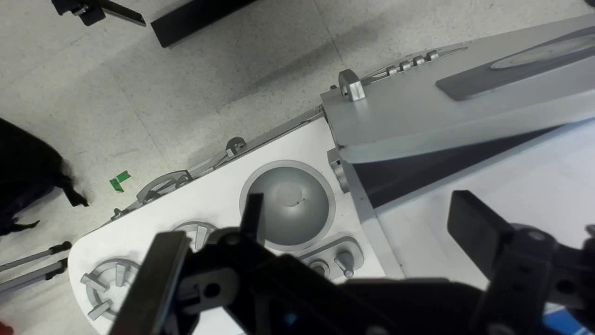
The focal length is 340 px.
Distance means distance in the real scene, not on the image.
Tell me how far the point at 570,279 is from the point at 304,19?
0.964 meters

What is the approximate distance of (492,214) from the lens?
13.4cm

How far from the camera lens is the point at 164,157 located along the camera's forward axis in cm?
106.7

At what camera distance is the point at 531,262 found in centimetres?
9.5

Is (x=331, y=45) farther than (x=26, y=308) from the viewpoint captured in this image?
No

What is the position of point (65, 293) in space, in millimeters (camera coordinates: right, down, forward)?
(-841, 449, 1230)

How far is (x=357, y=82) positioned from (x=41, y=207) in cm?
122.5

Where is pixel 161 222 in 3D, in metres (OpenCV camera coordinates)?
(-0.253, 0.098, 0.627)

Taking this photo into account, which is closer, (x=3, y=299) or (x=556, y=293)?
(x=556, y=293)

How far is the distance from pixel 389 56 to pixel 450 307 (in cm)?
97.8

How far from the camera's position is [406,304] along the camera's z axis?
87mm

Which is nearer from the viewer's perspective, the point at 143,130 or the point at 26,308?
the point at 143,130

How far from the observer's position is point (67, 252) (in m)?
1.166

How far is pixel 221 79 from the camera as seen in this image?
1004 millimetres

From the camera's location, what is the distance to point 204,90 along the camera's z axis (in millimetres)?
1013

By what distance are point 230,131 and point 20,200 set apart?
2.042 feet

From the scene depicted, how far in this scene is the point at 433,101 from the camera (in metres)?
0.203

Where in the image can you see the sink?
[297,210]
